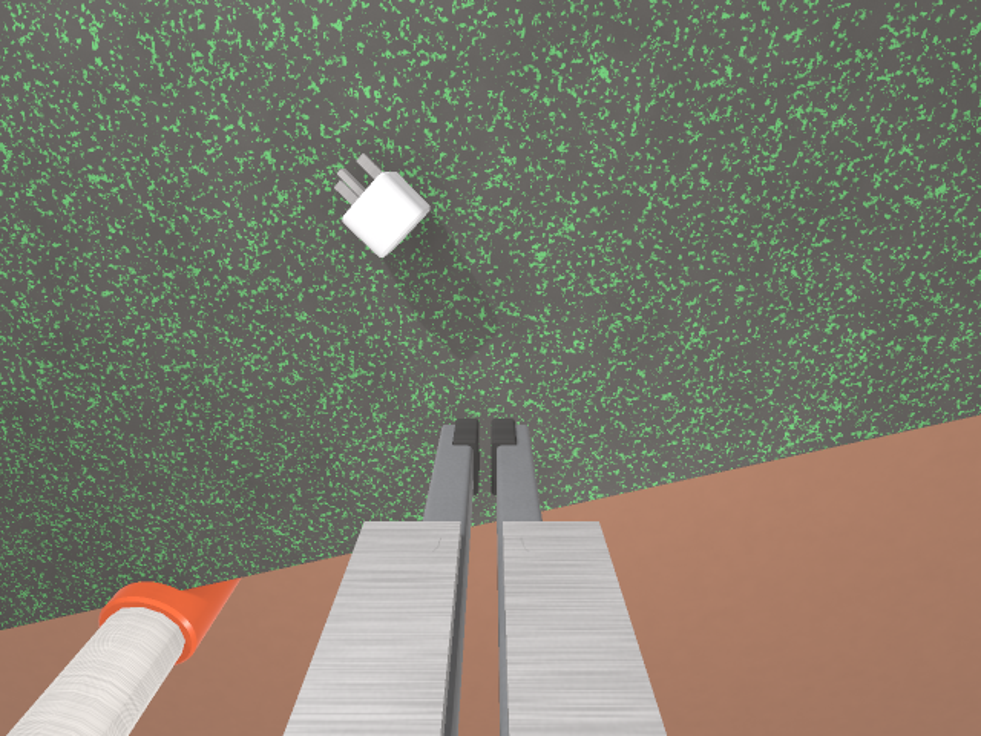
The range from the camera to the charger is 292 millimetres.
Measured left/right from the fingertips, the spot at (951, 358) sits 328 millimetres right.
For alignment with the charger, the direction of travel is left.
